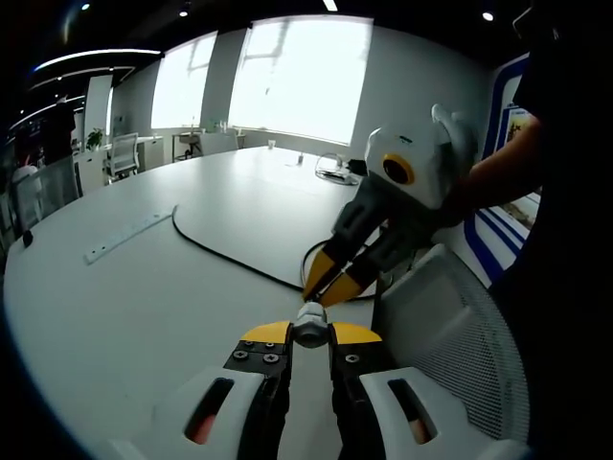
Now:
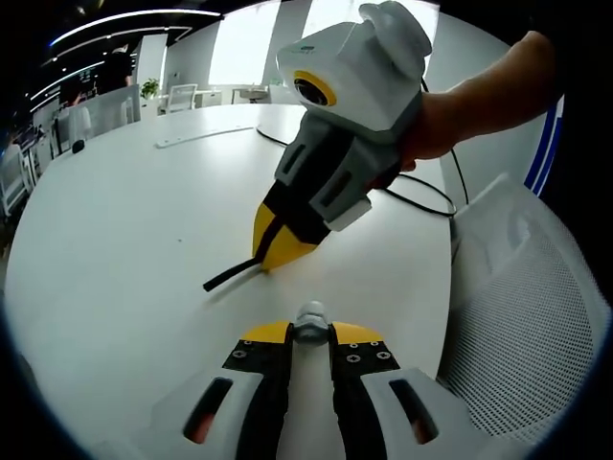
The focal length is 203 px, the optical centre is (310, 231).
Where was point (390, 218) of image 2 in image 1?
hidden
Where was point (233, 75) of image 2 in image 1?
[172, 117]
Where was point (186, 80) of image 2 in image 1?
[130, 125]
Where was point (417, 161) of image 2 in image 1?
hidden
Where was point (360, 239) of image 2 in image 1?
hidden
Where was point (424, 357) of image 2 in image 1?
out of view
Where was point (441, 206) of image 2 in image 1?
hidden
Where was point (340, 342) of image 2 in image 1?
on the gripper
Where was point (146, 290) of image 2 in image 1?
out of view
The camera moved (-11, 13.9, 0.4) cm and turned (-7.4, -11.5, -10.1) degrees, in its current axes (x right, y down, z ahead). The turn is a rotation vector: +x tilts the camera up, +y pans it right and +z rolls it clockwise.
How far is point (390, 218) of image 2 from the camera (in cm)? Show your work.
Match in image 1: hidden, so can't triangulate
Depth by eye ≈ 28.6 cm
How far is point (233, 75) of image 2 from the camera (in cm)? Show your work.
Match in image 1: (172, 117)
Lens distortion: too large to triangulate
Depth by eye ≈ 307.4 cm
